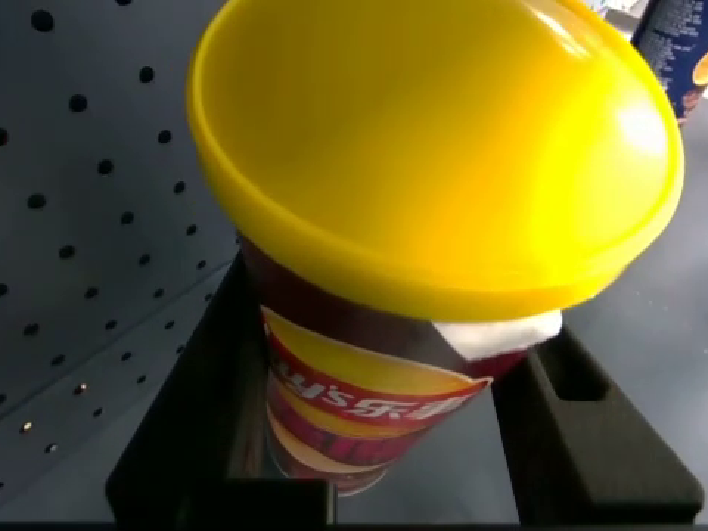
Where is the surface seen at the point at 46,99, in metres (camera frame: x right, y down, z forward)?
(-0.102, -0.055, 0.156)

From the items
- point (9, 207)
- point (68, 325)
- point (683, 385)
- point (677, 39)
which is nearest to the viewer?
point (9, 207)

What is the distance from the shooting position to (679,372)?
0.27 meters

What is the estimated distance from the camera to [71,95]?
161mm

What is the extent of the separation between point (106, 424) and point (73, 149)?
15.1 cm

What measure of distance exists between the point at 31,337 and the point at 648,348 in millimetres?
321

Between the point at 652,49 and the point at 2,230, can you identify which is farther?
the point at 652,49

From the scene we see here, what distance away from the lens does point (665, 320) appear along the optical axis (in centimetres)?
29.5

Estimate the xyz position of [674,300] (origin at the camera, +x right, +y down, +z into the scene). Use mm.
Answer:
(206, 23, 307)

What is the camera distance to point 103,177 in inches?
7.30

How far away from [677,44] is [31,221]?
1.314 feet

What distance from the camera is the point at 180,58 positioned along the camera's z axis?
7.14 inches

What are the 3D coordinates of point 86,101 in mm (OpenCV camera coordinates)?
(-93, -58, 165)

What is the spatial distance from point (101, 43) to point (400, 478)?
21.9 cm

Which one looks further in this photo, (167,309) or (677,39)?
(677,39)

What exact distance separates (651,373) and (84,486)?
1.001 ft

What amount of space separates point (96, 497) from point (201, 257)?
0.12 metres

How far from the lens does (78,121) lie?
6.56 inches

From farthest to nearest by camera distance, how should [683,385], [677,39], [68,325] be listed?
[677,39] > [683,385] > [68,325]

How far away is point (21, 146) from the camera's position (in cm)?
15.8

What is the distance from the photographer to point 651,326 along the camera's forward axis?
292mm

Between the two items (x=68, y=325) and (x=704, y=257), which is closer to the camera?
(x=68, y=325)

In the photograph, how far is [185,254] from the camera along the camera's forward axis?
238 mm
